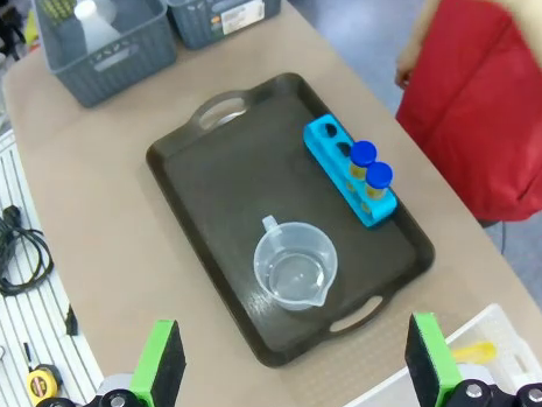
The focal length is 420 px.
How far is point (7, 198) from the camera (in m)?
0.80
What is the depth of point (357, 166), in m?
0.55
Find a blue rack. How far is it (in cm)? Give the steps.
Pixel: (328, 140)
Edge pixels: (313, 122), (385, 218)
Span in the image = sqrt((385 - 313)^2 + (218 - 122)^2) = 120 px
Real span ≈ 17.2 cm
Distance = focal length * real span / span in the image = 420 * 17.2 / 120 = 60.2 cm
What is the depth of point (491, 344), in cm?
51.6
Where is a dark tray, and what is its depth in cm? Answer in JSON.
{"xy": [237, 166], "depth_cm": 64.9}
